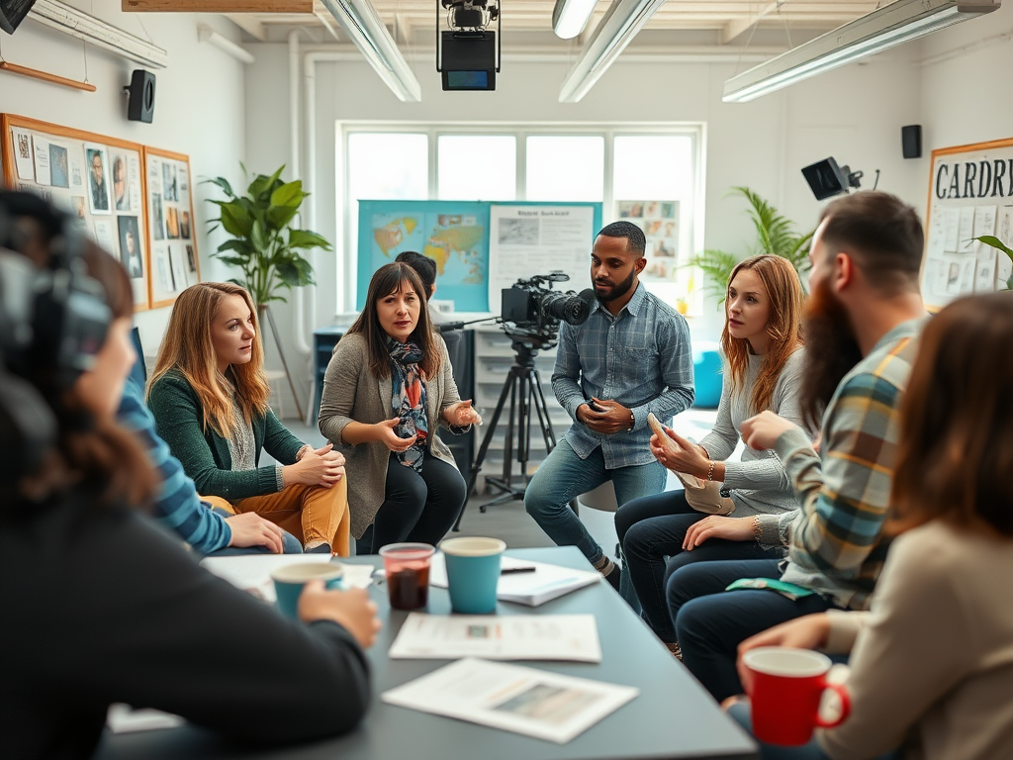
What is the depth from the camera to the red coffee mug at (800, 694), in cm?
110.4
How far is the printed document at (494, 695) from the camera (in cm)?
109.0
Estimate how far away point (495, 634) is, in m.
1.28
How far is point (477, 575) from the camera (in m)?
1.38
